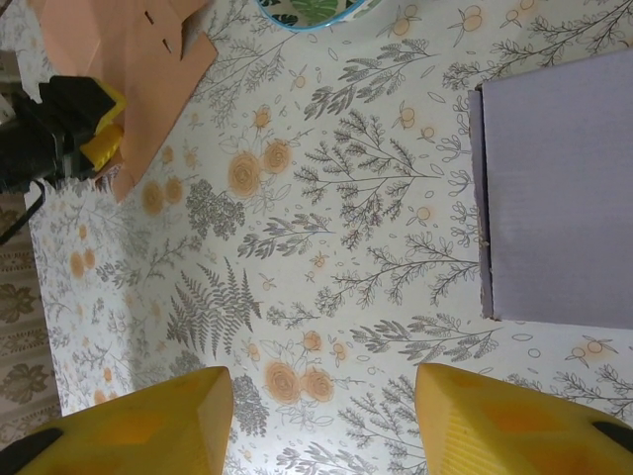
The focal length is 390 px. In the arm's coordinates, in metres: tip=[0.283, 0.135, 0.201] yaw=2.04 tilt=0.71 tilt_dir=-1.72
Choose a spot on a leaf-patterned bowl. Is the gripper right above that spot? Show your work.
Leaf-patterned bowl: at (295, 15)
Where the gripper would land: (476, 286)
Offset right in the picture ~ -0.114 m
Offset up in the picture ~ 0.180 m
Picture right, in the arm's axes = (cos(yaw), sin(yaw)) = (cos(2.04), sin(2.04)) = (-0.452, 0.892)
Picture up, in the arm's axes = (-sin(yaw), cos(yaw)) = (-0.892, -0.452)
Move = offset right * picture right + offset up * picture up = -0.114 * (-0.452, 0.892) + 0.180 * (-0.892, -0.452) = (-0.109, -0.183) m
New position = tip + move = (0.283, 0.135) + (-0.109, -0.183) = (0.174, -0.048) m
Distance to move = sqrt((-0.109)**2 + (-0.183)**2) = 0.213 m
Lined up (within 0.02 m)? 0.213 >= 0.02, so no
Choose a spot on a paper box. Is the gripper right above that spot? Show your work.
Paper box: at (552, 136)
Where the gripper would land: (476, 286)
Offset right in the picture ~ 0.037 m
Offset up in the picture ~ 0.080 m
Picture right, in the arm's axes = (cos(yaw), sin(yaw)) = (cos(2.04), sin(2.04)) = (-0.452, 0.892)
Picture up, in the arm's axes = (-sin(yaw), cos(yaw)) = (-0.892, -0.452)
Move = offset right * picture right + offset up * picture up = 0.037 * (-0.452, 0.892) + 0.080 * (-0.892, -0.452) = (-0.088, -0.003) m
New position = tip + move = (0.283, 0.135) + (-0.088, -0.003) = (0.195, 0.132) m
Distance to move = sqrt((-0.088)**2 + (-0.003)**2) = 0.088 m
Lined up (within 0.02 m)? 0.088 >= 0.02, so no
